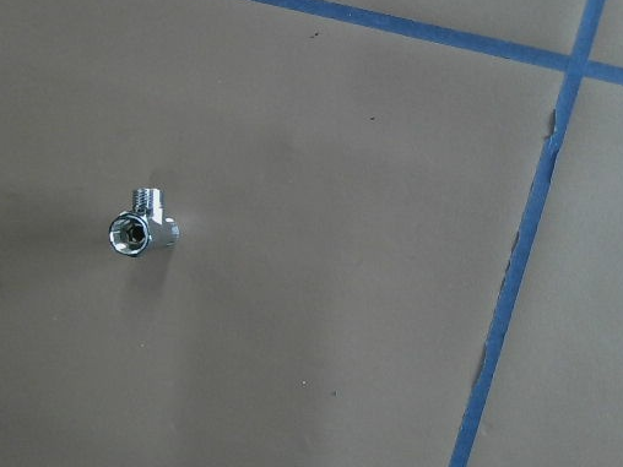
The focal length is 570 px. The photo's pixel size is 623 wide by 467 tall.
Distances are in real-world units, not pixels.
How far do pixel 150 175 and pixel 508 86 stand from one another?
0.235 m

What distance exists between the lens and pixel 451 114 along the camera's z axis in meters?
0.356

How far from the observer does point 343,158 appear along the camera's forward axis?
0.363 meters

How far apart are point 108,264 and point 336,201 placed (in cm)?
15.9

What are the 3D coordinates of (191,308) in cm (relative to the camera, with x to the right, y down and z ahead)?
(-7.9, 5.0, 37.5)

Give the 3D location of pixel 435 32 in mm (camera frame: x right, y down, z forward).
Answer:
(77, -126, 355)

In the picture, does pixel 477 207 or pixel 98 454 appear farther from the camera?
pixel 98 454

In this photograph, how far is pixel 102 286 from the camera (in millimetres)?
380

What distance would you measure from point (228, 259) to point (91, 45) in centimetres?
17.2

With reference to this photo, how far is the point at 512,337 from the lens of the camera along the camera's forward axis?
1.178ft

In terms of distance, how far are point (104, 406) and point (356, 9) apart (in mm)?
311

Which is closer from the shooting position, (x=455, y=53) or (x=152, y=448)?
(x=455, y=53)

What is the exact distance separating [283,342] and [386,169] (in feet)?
0.426

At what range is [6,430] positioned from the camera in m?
0.389

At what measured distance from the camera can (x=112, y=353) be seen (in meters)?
0.381

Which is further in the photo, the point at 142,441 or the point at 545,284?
the point at 142,441

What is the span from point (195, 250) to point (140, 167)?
6.7cm

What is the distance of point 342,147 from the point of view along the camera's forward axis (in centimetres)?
36.2

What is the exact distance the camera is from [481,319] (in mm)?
360

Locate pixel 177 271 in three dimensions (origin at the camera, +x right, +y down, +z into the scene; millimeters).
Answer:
(-89, 25, 375)

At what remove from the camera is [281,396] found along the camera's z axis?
372 mm
